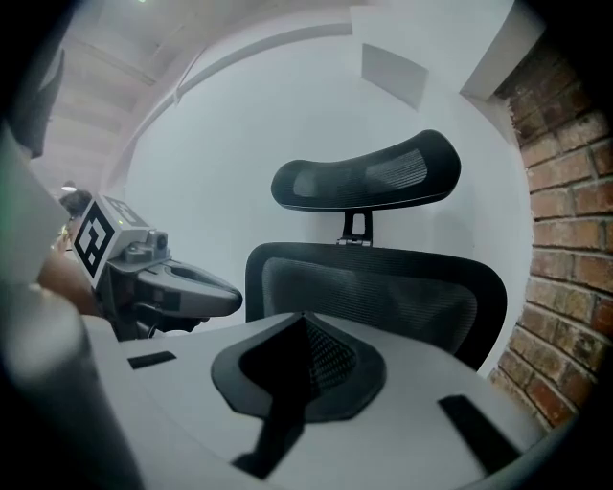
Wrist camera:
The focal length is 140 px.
Can the camera see the chair right now? Reply YES or NO. YES.
